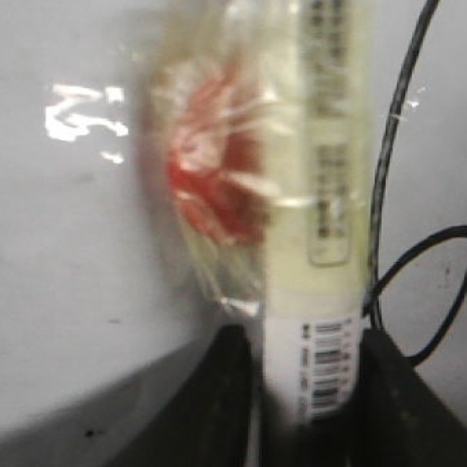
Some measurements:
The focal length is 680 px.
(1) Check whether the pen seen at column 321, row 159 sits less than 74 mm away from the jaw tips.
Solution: Yes.
